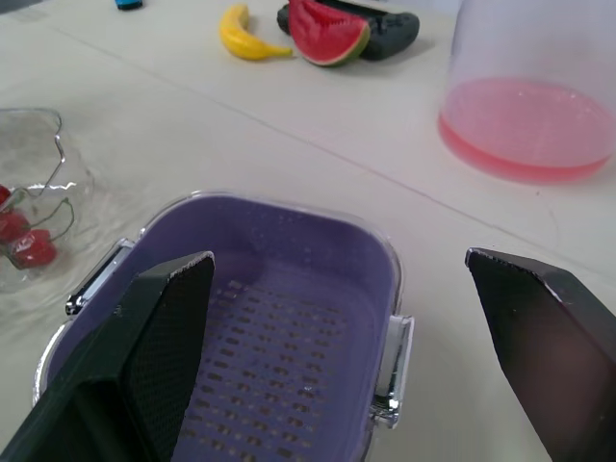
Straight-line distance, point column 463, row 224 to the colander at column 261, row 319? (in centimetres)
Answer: Straight line: 17.8 centimetres.
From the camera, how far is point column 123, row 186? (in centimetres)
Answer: 34.6 centimetres from the camera.
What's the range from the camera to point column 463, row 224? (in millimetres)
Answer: 303 millimetres or so.
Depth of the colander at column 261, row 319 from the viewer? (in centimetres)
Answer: Estimated at 23.7 centimetres.
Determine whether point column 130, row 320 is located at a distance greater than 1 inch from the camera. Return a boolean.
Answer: true
